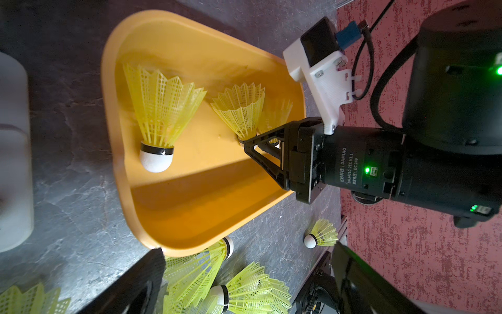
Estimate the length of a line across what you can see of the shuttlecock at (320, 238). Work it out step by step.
Real size ≈ 7.0 cm
Endpoints: (313, 247), (332, 224)
Size in the image = √((332 - 313)² + (247 - 224)²) = 30 px
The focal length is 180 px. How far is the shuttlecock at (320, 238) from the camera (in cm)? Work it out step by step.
Depth = focal length × real size / size in the image = 180 × 7.0 / 30 = 42.0 cm
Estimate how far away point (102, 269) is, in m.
0.146
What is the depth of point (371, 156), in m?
0.142
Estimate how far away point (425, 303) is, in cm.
57.4
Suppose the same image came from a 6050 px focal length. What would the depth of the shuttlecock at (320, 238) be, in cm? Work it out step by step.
Depth = focal length × real size / size in the image = 6050 × 7.0 / 30 = 1411.7 cm
